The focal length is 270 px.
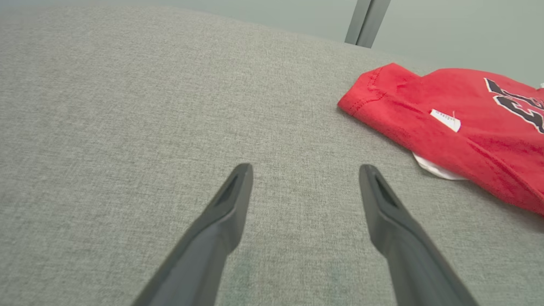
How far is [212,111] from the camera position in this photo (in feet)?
0.69

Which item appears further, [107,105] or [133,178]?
[107,105]

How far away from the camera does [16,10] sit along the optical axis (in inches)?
12.10

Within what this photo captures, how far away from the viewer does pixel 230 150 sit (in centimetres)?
18.6

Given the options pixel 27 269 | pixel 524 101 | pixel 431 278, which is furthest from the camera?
pixel 524 101

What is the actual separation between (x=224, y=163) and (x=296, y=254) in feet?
0.24

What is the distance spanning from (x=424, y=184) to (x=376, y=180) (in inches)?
4.95

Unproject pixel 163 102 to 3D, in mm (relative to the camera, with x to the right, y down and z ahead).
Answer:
(-82, -38, 211)

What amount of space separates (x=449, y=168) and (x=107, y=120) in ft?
0.83

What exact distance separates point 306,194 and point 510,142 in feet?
0.57

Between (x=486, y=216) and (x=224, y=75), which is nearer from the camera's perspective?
(x=486, y=216)

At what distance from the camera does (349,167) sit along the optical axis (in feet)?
0.62

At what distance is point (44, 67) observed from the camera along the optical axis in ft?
0.74

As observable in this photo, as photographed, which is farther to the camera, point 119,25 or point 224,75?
point 119,25

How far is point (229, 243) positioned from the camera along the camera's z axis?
8.2cm

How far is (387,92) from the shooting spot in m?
0.23

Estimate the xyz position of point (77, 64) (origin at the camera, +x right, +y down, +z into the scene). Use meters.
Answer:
(-0.162, -0.075, 0.234)

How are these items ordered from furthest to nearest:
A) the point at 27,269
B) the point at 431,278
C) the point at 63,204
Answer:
1. the point at 63,204
2. the point at 27,269
3. the point at 431,278

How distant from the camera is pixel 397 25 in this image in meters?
0.63

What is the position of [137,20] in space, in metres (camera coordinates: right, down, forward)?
(-0.154, -0.152, 0.316)

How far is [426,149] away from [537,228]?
0.331ft

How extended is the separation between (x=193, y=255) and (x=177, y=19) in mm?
343

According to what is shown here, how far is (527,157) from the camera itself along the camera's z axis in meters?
0.18
